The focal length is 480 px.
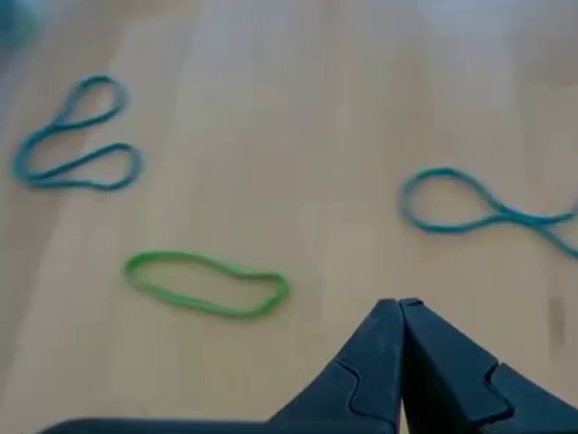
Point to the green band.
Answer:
(208, 286)

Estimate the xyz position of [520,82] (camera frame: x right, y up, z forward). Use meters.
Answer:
(0.121, 0.070, 0.242)

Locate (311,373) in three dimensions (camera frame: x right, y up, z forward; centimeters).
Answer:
(0.9, -6.4, 19.3)

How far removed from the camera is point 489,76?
0.812 feet

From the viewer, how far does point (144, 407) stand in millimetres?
201

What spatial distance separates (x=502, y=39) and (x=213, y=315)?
0.212 meters

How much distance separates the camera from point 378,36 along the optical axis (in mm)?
277

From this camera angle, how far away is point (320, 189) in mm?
235

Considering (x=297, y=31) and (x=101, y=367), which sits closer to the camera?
(x=101, y=367)

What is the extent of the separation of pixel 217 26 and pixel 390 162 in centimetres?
14.9

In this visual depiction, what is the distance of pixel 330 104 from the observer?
25.9 centimetres

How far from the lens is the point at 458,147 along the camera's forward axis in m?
0.231

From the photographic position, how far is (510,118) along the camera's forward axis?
233 mm

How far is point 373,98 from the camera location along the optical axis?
0.256 meters

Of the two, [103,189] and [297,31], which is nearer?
[103,189]

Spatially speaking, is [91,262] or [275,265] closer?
[275,265]

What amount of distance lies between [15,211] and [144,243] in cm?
7.9

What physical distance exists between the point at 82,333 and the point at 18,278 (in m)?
0.049
